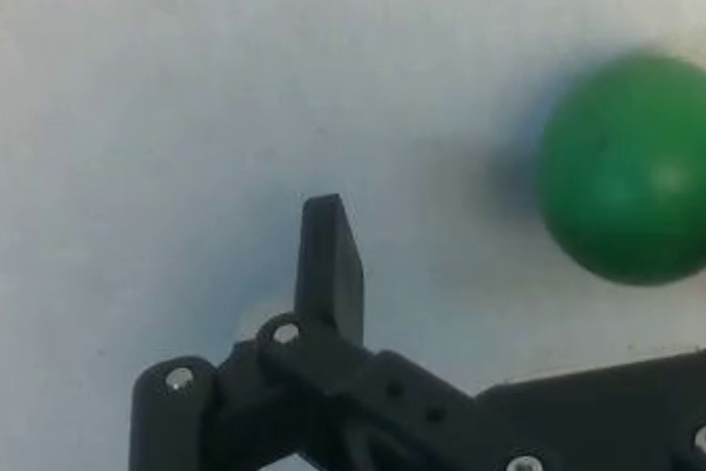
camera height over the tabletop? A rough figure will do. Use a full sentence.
The camera is 239 millimetres above the tabletop.
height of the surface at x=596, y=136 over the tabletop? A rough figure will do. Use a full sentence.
Measured up from the tabletop, the surface at x=596, y=136 is at 34 millimetres.
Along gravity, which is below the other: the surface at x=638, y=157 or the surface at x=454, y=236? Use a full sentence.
Of the surface at x=638, y=157 and the surface at x=454, y=236, the surface at x=454, y=236 is lower.
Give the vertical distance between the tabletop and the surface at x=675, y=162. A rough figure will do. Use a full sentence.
Measured up from the tabletop, the surface at x=675, y=162 is at 40 millimetres.
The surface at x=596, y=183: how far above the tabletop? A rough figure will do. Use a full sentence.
Measured up from the tabletop, the surface at x=596, y=183 is at 39 millimetres.
